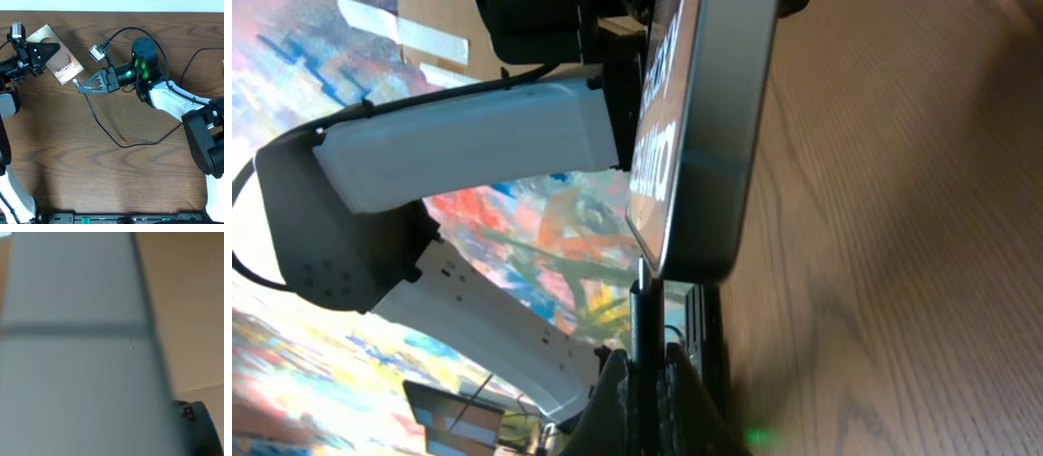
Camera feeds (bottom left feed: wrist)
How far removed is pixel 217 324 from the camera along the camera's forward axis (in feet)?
3.56

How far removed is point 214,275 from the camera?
1089mm

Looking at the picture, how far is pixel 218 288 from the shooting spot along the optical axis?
108.8 cm

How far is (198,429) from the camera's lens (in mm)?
299

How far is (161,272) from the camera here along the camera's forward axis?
1.09 meters

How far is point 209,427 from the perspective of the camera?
0.30 meters

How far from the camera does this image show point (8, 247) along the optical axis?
1.10 meters
